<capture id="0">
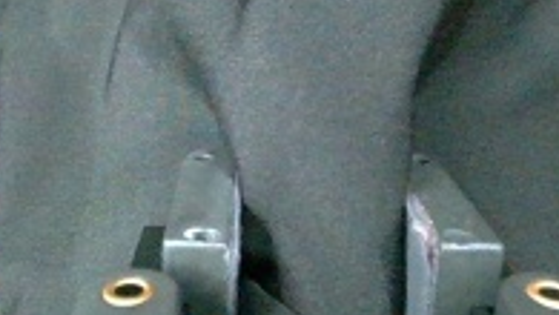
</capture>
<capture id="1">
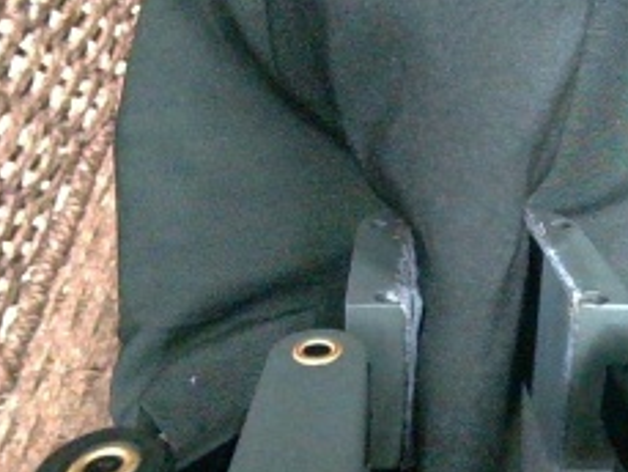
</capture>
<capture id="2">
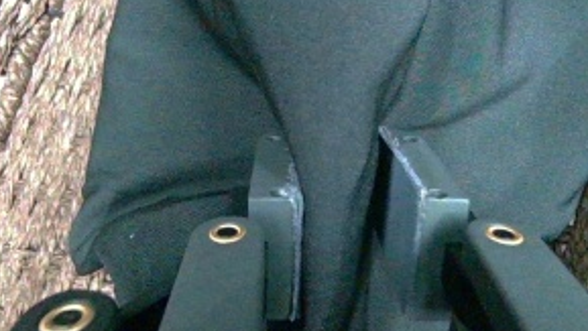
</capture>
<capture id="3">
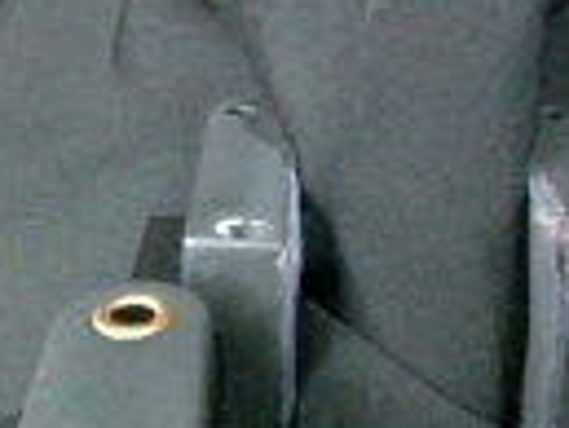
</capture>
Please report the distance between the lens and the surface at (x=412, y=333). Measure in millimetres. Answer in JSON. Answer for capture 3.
{"value_mm": 86}
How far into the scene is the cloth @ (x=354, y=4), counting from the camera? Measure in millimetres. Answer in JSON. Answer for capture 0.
{"value_mm": 92}
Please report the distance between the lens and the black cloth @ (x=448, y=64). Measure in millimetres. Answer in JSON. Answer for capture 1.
{"value_mm": 79}
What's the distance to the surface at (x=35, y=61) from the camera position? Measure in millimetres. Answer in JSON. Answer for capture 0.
{"value_mm": 160}
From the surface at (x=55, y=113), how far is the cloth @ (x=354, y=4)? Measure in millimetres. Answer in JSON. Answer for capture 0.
{"value_mm": 90}
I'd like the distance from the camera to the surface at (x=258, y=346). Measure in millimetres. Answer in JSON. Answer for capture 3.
{"value_mm": 79}
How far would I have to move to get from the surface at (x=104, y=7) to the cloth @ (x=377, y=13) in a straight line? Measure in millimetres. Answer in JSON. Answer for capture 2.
{"value_mm": 145}
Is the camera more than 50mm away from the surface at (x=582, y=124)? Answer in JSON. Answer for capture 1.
{"value": true}
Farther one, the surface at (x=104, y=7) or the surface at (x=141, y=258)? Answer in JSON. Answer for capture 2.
{"value": "surface at (x=104, y=7)"}
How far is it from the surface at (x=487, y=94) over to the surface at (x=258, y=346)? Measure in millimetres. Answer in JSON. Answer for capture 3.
{"value_mm": 30}
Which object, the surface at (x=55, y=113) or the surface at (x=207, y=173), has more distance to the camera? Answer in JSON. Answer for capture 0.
{"value": "surface at (x=55, y=113)"}
